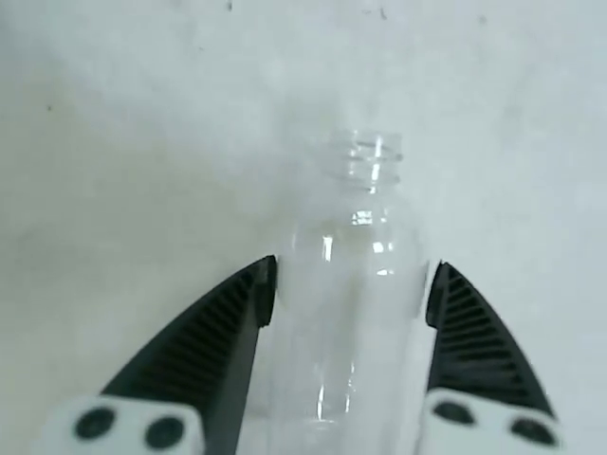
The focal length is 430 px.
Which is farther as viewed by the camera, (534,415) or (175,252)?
(175,252)

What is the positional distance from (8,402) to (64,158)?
3.30 inches

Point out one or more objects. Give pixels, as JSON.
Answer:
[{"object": "uncapped clear bottle", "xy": [357, 313]}]

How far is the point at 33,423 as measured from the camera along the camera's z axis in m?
0.14

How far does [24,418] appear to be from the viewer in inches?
5.61

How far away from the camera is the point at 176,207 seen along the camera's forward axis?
5.32 inches

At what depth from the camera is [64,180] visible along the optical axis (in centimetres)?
12.7

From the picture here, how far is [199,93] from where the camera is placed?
0.421 ft

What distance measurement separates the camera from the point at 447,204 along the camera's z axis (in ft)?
0.50

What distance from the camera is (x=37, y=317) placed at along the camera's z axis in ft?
0.45

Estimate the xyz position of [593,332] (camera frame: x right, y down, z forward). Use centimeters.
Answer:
(11.6, 4.3, 17.8)

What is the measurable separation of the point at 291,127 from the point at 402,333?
0.08 meters

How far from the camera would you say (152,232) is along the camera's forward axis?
0.14 meters

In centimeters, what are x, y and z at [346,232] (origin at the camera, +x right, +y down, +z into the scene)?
(1.1, 0.2, 14.1)

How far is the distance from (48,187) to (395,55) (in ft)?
0.37

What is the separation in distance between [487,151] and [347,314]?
0.244 ft

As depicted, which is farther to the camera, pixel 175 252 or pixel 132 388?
pixel 175 252
